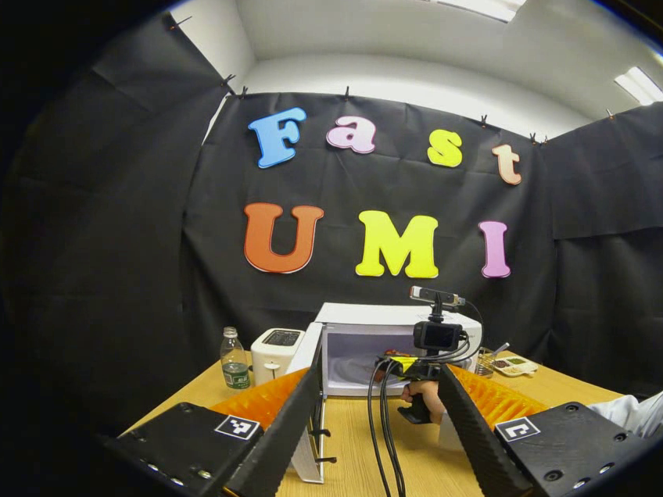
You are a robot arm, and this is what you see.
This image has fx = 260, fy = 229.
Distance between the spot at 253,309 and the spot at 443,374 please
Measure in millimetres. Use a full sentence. The segment joining the spot at 253,309 and the spot at 443,374 has a length of 857 millimetres.
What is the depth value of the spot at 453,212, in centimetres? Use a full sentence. Measured from the camera, the spot at 453,212 is 99.2 centimetres away.
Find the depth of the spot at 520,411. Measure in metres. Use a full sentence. The distance from the camera to the spot at 520,411 is 0.059 metres.
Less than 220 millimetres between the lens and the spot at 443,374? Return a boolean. true
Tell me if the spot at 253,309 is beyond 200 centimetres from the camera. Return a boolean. false
